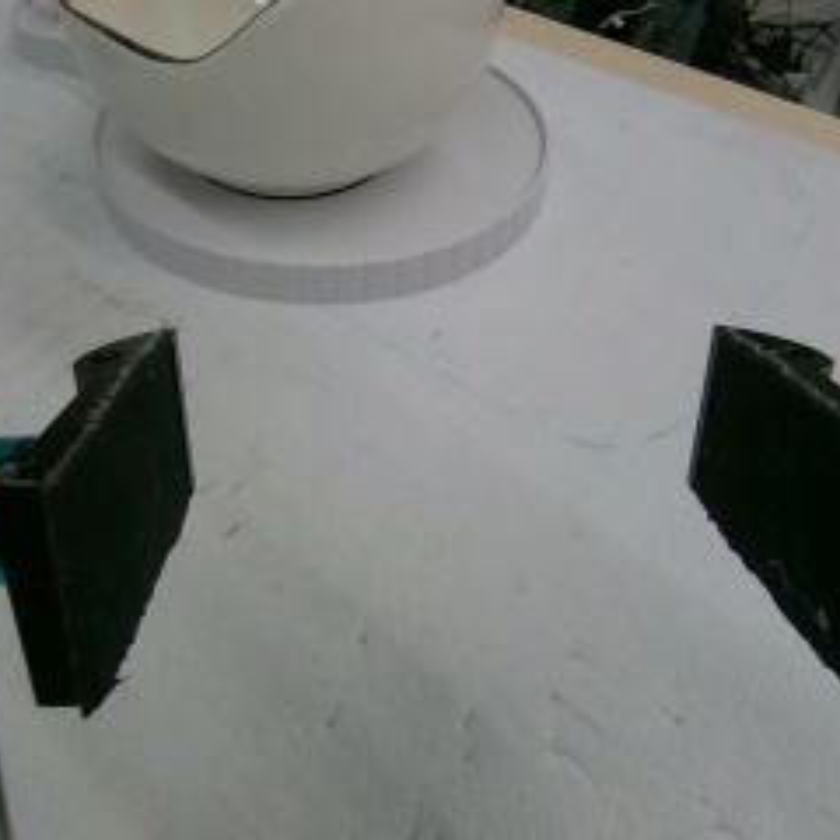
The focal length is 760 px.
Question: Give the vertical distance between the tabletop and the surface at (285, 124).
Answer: It's 5.4 centimetres up.

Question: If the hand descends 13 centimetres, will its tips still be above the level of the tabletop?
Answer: nope

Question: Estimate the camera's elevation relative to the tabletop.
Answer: It's 16.2 centimetres up.

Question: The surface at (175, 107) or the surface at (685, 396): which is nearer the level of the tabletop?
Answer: The surface at (685, 396) is lower.

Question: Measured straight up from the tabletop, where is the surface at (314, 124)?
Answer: Its height is 5.3 centimetres.

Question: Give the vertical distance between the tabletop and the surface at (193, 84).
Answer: Its height is 6.5 centimetres.

